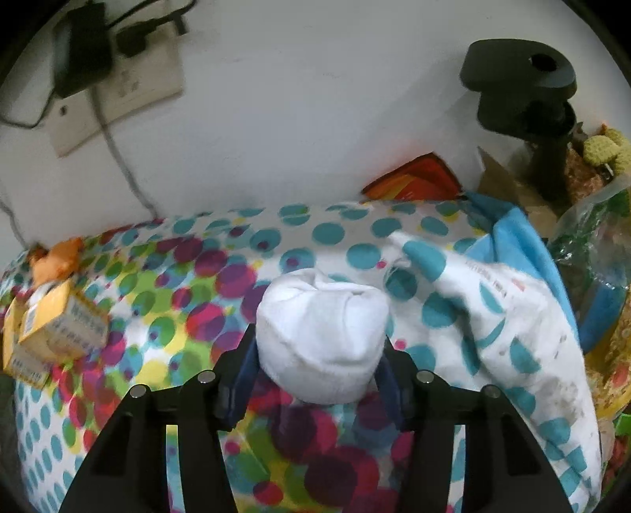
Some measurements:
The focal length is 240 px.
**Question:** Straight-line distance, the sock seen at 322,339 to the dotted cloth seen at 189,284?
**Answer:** 12.2 centimeters

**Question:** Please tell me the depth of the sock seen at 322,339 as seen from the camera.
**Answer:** 7.9 centimeters

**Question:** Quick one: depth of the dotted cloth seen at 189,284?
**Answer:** 15.9 centimeters

